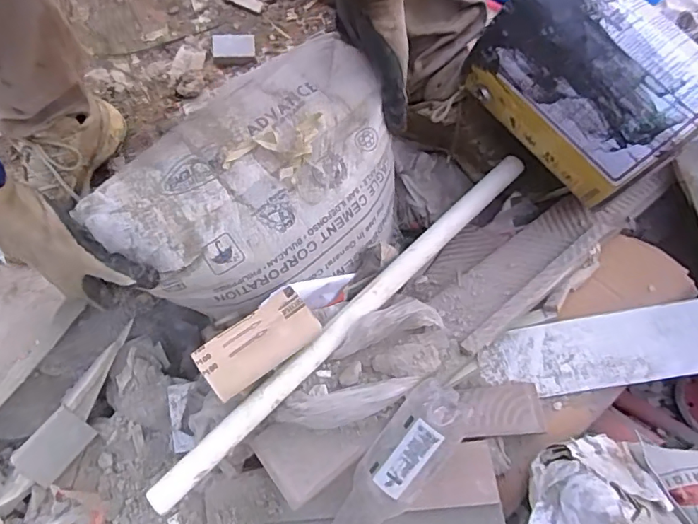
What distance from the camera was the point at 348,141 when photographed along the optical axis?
20.41 inches

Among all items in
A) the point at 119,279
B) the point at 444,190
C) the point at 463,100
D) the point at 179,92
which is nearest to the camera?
the point at 119,279

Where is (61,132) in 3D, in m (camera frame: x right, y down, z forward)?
(-0.407, -0.183, 0.688)

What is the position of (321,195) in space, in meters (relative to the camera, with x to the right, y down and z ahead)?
(-0.029, -0.066, 0.502)

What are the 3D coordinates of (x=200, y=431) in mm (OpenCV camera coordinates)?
(-153, 173, 515)

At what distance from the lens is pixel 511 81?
510mm

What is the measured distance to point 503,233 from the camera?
63.8 cm

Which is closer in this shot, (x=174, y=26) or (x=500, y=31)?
(x=500, y=31)

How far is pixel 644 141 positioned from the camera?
461mm

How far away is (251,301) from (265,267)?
47mm

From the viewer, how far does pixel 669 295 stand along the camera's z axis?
55.4 centimetres

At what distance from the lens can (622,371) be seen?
1.766 ft

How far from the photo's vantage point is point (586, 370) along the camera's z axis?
1.775 feet

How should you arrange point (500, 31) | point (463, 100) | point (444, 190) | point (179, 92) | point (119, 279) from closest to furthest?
1. point (119, 279)
2. point (500, 31)
3. point (463, 100)
4. point (444, 190)
5. point (179, 92)

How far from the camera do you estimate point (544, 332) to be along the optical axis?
0.552m

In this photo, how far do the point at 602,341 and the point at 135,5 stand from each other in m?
0.978

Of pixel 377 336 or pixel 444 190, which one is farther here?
pixel 444 190

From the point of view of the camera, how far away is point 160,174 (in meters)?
0.509

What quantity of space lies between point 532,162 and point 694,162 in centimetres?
15.8

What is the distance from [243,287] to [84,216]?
6.79 inches

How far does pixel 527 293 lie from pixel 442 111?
236 millimetres

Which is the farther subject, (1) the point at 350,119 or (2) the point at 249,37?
(2) the point at 249,37
